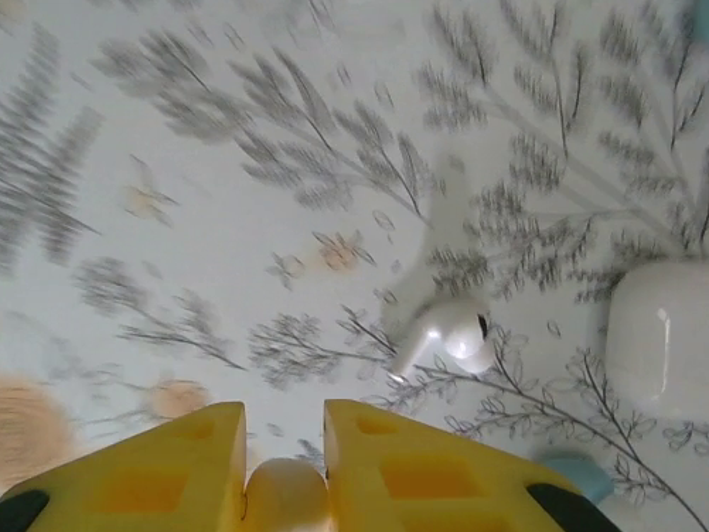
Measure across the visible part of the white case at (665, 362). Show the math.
Physical size ≈ 4.5 cm
Opposite edges: (665, 261), (665, 419)
Size in pixels = 419 - 261 = 158 px
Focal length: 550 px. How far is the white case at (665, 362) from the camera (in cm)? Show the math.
Depth = focal length · physical size / size in pixels = 550 · 4.5 / 158 = 15.7 cm
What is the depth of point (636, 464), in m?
0.17
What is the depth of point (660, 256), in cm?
16.2
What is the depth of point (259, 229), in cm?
17.0
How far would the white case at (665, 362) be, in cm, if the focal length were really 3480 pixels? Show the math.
Depth = focal length · physical size / size in pixels = 3480 · 4.5 / 158 = 99.1 cm
